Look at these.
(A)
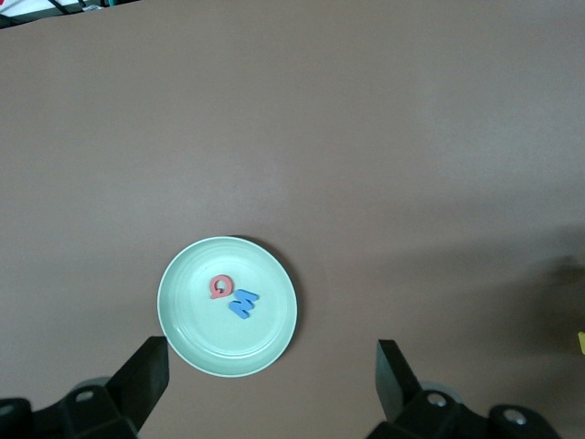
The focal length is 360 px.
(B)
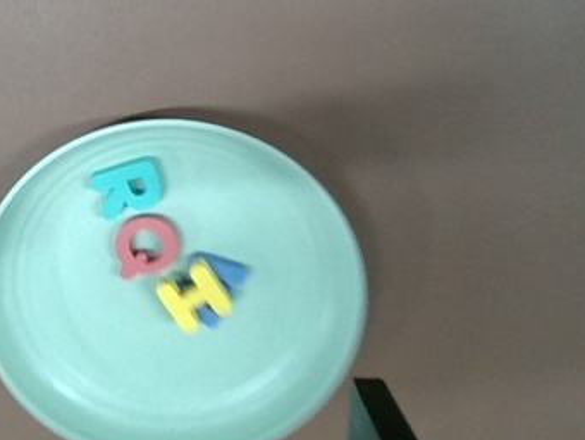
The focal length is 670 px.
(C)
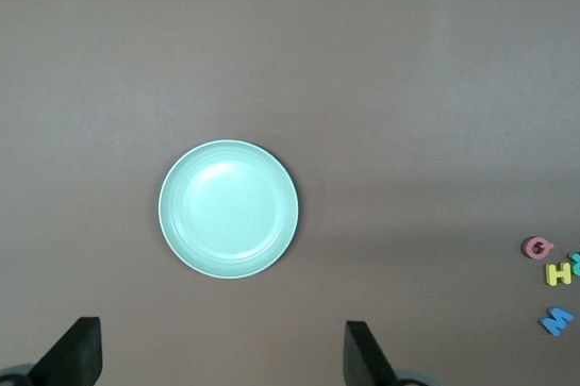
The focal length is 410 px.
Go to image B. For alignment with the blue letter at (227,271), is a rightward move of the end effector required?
yep

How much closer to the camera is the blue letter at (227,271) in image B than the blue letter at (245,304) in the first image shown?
147 millimeters

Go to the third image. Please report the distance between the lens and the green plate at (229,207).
606 millimeters

